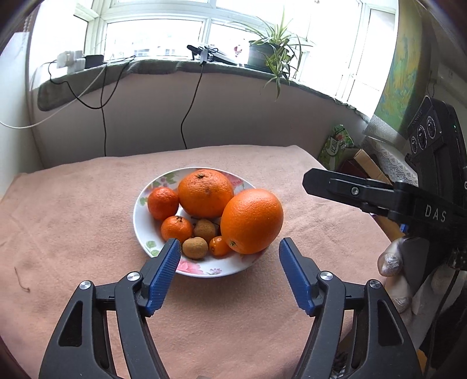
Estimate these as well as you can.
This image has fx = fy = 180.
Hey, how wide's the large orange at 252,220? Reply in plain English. Close to 6.8 cm.
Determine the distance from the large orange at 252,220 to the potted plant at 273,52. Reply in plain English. Looks like 50.6 cm.
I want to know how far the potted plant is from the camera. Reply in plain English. 39.1 cm, roughly.
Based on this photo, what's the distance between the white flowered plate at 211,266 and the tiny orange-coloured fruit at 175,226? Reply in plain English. Estimated: 5.7 cm.
